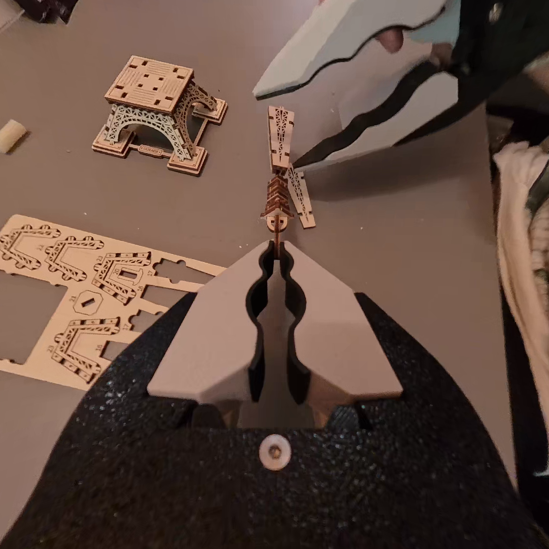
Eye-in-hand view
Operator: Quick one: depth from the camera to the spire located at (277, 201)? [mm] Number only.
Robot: 150
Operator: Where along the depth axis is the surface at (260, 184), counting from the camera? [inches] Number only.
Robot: 8.4
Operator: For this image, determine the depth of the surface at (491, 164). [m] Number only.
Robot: 0.326
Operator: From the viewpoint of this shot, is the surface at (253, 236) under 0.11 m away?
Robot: No
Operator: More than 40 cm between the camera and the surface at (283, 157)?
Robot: No
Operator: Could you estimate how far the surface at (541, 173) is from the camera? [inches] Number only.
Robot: 11.7
